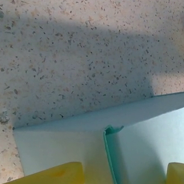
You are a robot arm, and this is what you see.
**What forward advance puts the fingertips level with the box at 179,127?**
2.2 centimeters.

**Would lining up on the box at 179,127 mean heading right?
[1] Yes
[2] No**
[1]

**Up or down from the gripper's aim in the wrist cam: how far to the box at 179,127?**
Up: 0.8 centimeters.

